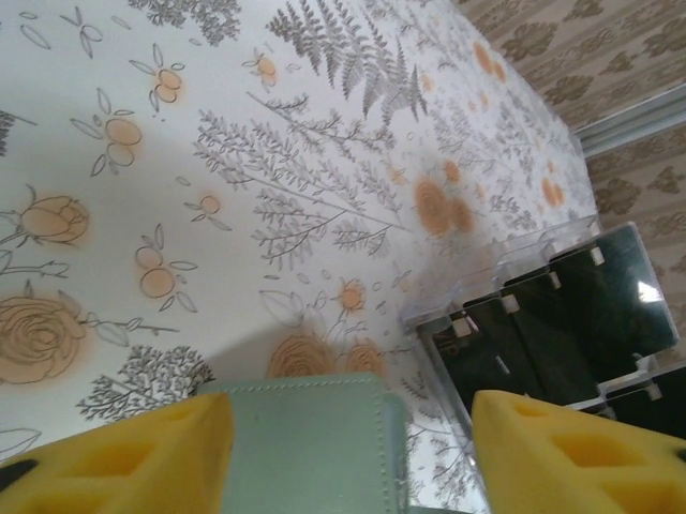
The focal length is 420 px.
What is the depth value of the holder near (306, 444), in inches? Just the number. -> 5.4
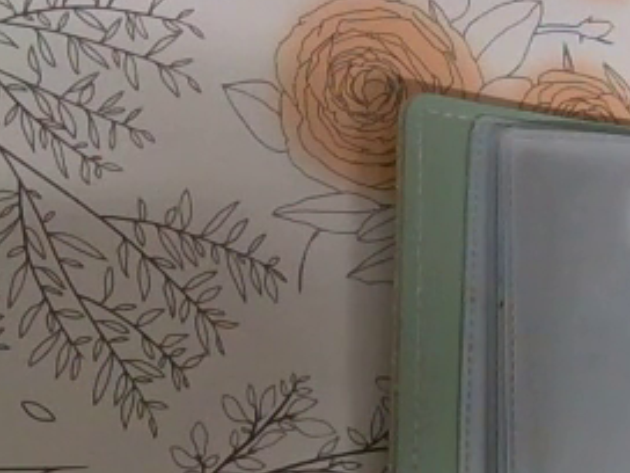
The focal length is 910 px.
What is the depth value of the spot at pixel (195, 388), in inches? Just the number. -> 6.0
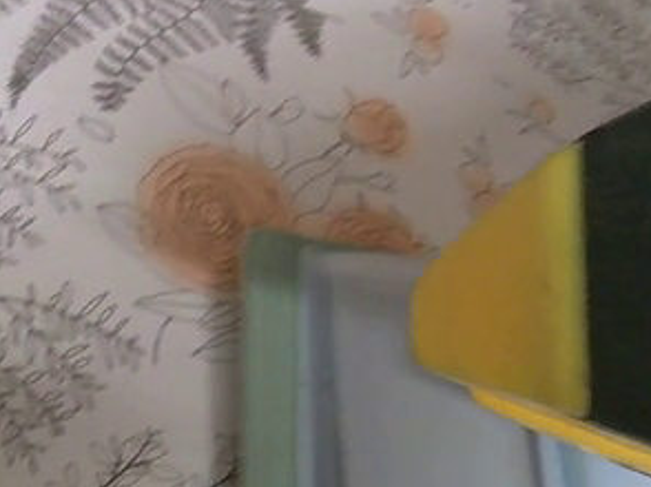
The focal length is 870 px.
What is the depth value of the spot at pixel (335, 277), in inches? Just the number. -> 8.0
